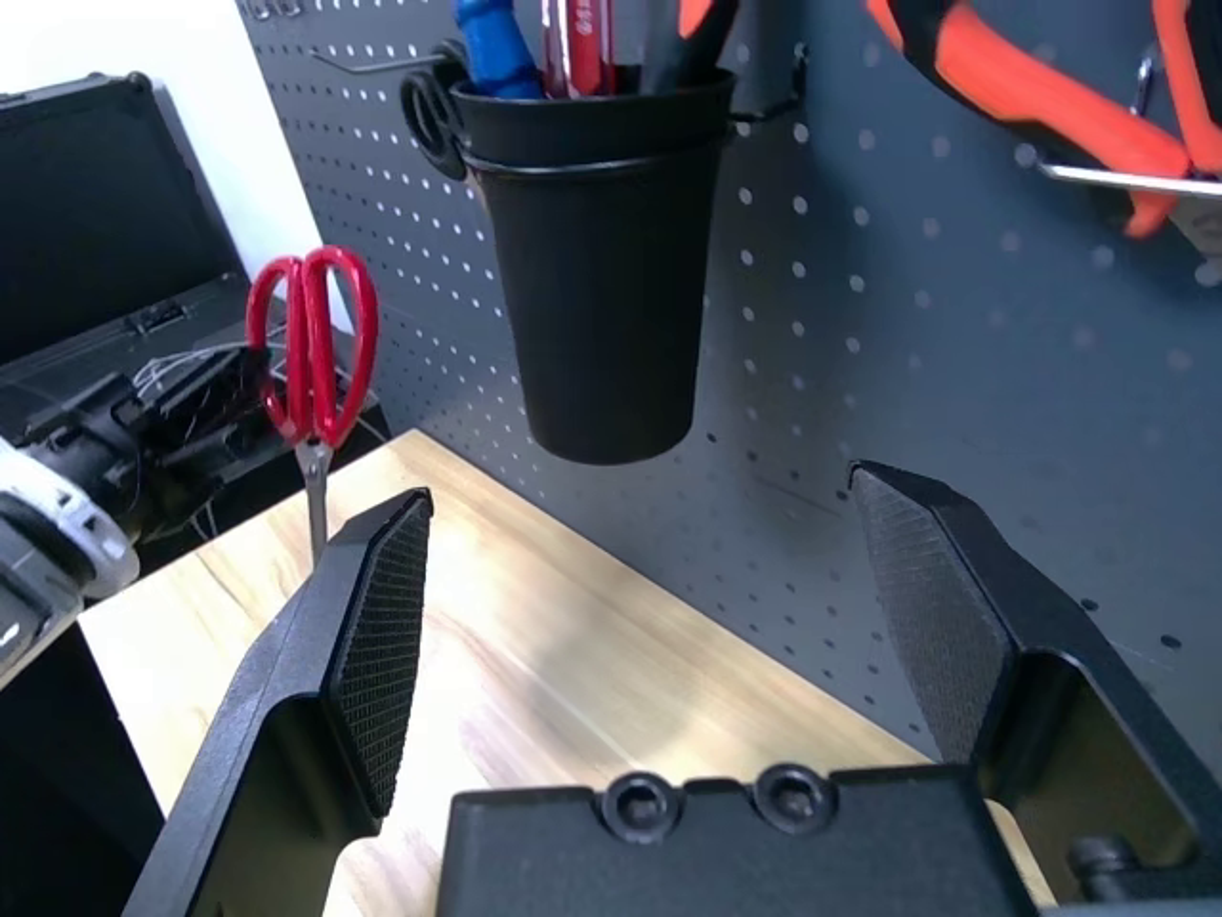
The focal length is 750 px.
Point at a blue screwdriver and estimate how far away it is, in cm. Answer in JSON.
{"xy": [503, 65], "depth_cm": 20.0}
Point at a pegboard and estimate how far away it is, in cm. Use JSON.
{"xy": [927, 306], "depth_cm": 24.8}
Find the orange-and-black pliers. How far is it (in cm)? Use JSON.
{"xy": [948, 42], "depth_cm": 15.8}
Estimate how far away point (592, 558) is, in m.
0.48
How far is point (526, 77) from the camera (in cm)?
20.4
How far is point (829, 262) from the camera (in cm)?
26.6
